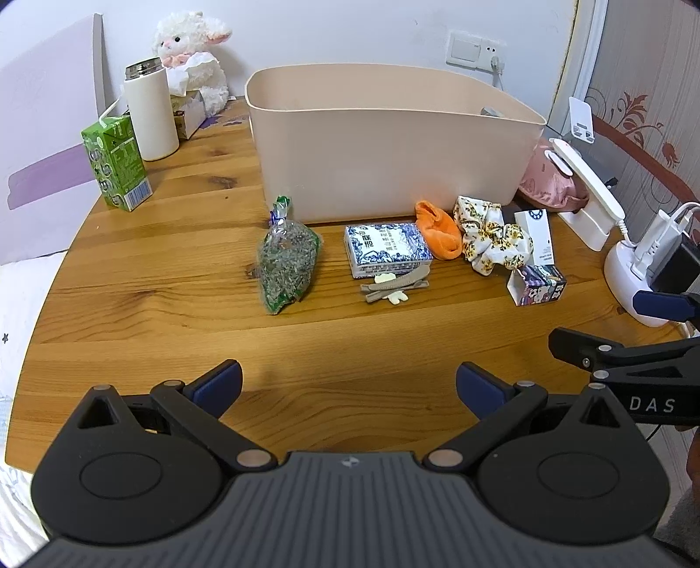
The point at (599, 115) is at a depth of 64.2 cm.
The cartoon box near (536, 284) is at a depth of 24.0 cm.
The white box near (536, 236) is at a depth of 26.7 cm.
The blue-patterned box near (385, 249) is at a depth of 25.4 cm.
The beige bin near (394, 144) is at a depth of 24.1 cm.
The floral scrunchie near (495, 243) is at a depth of 25.8 cm.
